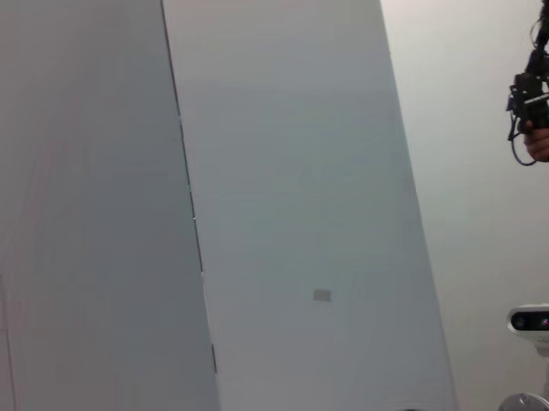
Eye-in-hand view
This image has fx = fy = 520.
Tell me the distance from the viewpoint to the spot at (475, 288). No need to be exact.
172 cm
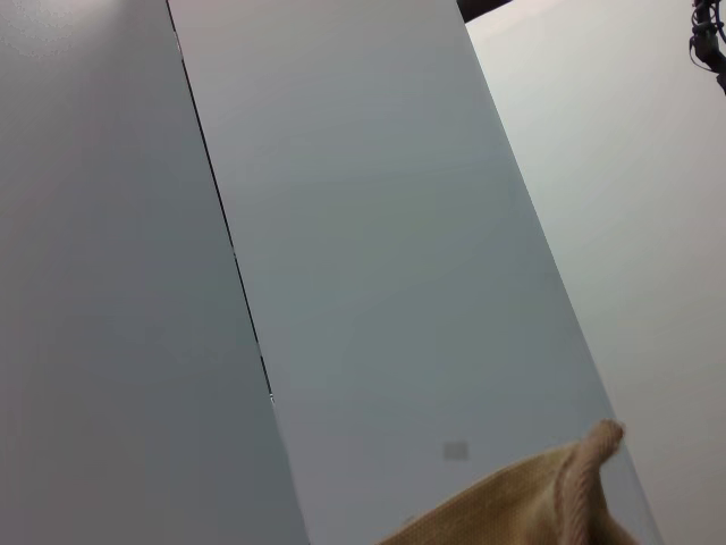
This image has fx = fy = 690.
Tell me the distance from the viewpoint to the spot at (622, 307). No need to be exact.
182 cm
